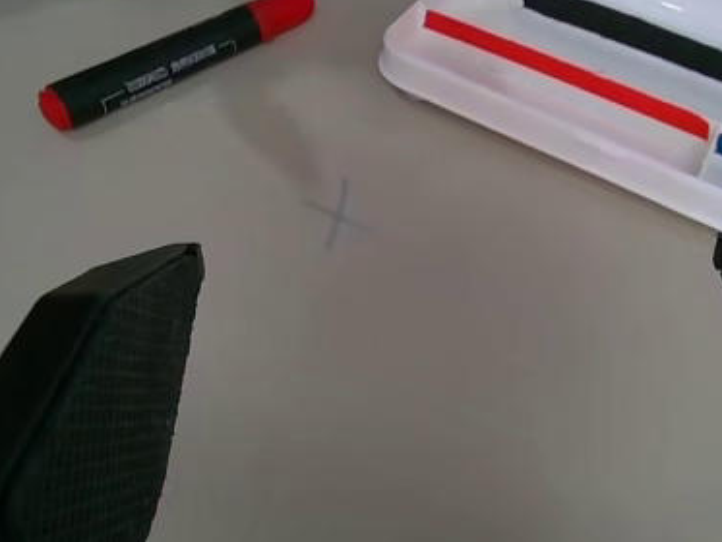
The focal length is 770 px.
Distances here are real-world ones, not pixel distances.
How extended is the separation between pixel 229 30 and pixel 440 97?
0.092m

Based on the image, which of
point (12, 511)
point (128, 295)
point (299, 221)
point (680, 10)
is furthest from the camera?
point (680, 10)

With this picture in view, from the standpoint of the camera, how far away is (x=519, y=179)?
278 mm

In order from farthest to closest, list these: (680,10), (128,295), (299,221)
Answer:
(680,10) > (299,221) > (128,295)

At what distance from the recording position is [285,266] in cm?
24.8

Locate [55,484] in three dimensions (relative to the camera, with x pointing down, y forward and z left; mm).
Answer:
(17, 65, 25)

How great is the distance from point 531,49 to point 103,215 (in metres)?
0.173

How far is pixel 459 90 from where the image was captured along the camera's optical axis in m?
0.278

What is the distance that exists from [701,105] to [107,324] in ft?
0.936

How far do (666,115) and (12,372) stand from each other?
272 mm

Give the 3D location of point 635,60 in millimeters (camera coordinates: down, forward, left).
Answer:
(-89, 313, -117)

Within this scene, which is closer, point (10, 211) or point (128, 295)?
point (128, 295)

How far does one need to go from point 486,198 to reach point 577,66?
0.237ft

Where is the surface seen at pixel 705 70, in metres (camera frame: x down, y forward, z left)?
(-0.083, 0.304, -0.144)

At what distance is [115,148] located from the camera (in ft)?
0.915

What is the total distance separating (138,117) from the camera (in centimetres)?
28.9

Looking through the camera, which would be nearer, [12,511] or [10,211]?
[12,511]

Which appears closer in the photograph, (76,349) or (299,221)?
(76,349)

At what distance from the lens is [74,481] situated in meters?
0.068

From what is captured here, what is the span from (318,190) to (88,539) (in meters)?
0.204

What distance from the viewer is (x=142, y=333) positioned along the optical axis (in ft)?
0.272

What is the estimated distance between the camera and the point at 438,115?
0.971 feet

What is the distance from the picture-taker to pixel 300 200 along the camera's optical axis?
26.5cm
